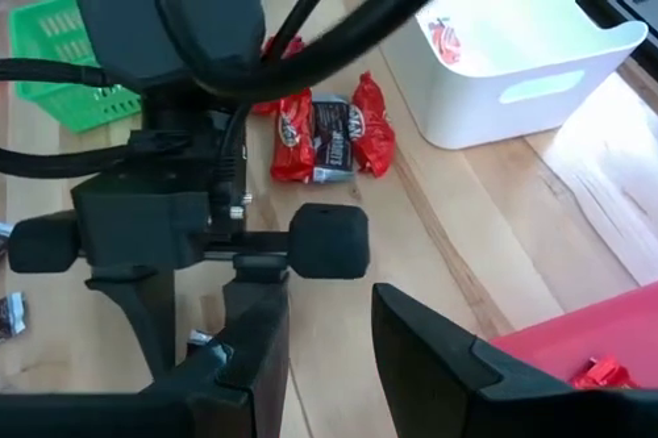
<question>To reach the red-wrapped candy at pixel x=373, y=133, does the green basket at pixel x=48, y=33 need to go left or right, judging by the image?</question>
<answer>right</answer>
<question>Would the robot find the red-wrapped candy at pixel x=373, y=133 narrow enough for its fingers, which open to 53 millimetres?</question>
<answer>Yes</answer>
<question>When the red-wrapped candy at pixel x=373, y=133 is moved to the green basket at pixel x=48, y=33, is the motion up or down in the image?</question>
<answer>up</answer>
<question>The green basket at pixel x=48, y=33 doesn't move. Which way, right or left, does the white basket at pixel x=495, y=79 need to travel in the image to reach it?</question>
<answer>left</answer>
